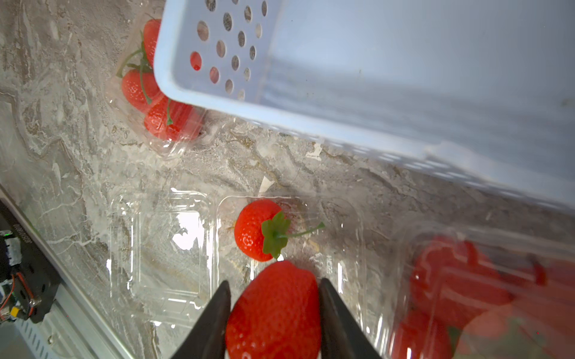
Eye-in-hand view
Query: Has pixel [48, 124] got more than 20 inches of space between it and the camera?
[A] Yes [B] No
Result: B
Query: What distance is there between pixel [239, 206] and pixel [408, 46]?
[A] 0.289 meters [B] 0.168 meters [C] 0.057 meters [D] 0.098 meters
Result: B
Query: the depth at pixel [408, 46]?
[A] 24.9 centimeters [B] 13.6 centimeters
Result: B
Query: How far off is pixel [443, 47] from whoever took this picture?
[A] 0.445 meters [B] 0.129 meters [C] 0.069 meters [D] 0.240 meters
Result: B
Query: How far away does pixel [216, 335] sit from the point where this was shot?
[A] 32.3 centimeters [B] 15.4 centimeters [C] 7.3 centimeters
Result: C
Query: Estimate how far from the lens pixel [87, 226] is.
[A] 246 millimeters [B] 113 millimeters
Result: A
